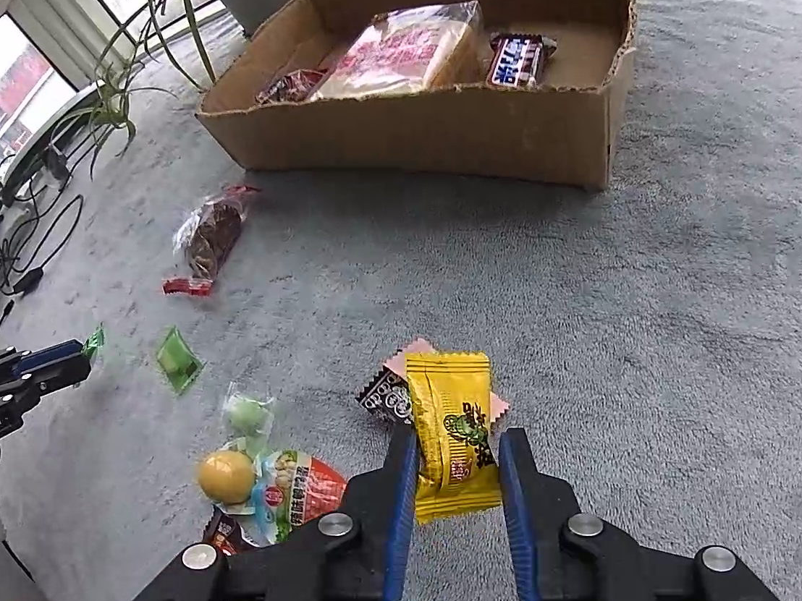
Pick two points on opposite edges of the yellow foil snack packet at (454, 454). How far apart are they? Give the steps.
Actual size ≈ 4.6 cm
Endpoints: (448, 352), (459, 513)
Size in the image = sqrt((459 - 448)^2 + (513 - 352)^2) = 161 px
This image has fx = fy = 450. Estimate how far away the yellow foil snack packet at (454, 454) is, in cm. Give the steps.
Depth = focal length * actual size / size in the image = 450 * 4.6 / 161 = 12.9 cm
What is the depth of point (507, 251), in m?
0.201
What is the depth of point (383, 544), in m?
0.073
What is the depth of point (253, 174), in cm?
28.2
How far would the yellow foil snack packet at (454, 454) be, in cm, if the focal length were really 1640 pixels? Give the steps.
Depth = focal length * actual size / size in the image = 1640 * 4.6 / 161 = 46.9 cm
